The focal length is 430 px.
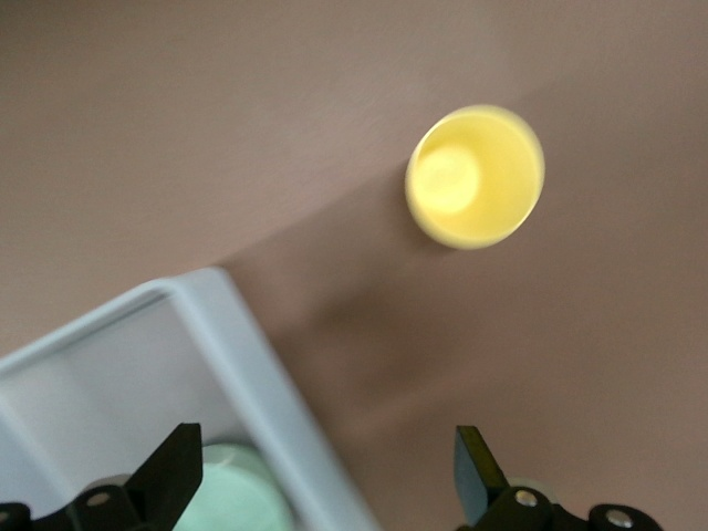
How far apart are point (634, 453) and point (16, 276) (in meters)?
0.530

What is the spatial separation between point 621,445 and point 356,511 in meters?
0.236

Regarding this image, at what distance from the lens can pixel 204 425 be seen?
35.7 cm

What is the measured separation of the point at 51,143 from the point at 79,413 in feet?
0.705

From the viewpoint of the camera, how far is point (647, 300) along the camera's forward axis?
343mm

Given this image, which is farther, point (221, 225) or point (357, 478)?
point (357, 478)

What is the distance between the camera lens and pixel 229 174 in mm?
315

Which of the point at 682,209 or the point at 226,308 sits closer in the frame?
the point at 226,308

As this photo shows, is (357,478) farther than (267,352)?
Yes

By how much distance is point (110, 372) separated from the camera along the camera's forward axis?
13.55 inches

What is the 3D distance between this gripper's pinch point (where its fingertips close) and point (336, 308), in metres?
0.178

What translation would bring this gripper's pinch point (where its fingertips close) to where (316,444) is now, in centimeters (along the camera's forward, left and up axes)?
(18.3, 2.3, -7.9)

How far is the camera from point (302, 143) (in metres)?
0.311

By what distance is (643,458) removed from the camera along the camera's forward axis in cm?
37.2

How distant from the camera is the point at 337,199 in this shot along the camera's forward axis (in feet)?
1.051

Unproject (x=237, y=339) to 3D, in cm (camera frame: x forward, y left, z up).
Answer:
(28.0, 7.9, -4.5)

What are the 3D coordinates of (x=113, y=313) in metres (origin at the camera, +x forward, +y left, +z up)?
(0.313, 0.180, -0.032)

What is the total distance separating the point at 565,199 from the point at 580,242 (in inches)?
1.43

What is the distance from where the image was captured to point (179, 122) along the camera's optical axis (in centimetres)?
30.6

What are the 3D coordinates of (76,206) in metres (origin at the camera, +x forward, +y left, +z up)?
(0.317, 0.209, 0.048)

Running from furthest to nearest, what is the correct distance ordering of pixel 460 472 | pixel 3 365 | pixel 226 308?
pixel 3 365, pixel 226 308, pixel 460 472

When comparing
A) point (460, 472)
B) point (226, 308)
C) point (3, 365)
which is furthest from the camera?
point (3, 365)

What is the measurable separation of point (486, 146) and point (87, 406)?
1.222 ft

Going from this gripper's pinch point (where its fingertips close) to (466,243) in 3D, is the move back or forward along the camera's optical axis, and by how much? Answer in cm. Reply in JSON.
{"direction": "forward", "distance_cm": 11.5}

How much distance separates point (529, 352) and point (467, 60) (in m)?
0.230

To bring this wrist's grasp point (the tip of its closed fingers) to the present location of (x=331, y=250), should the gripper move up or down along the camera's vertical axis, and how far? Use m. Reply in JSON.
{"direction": "up", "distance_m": 0.077}

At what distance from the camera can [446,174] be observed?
315 millimetres
